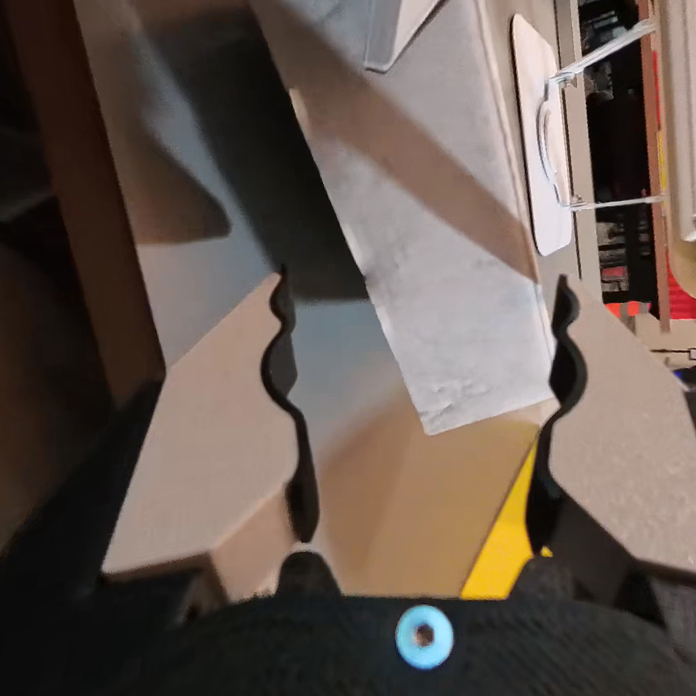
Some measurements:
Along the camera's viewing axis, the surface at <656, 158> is 1.434 m out.
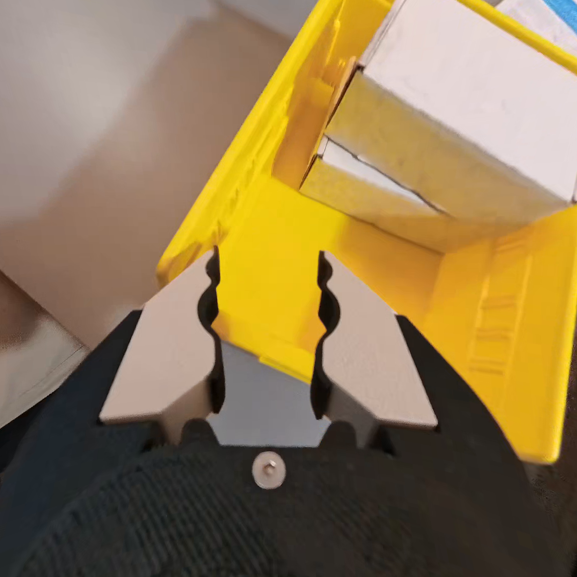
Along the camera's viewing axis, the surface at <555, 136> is 0.185 m out.
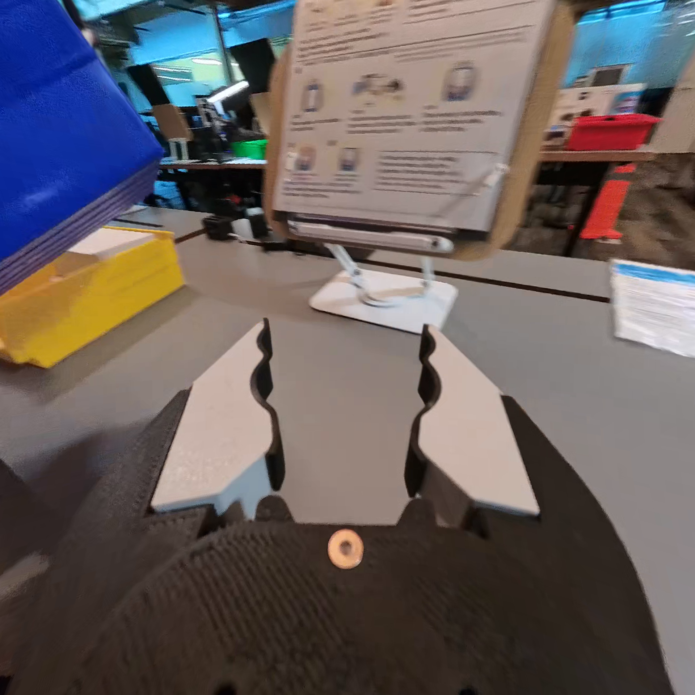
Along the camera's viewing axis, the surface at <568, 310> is 0.454 m out.
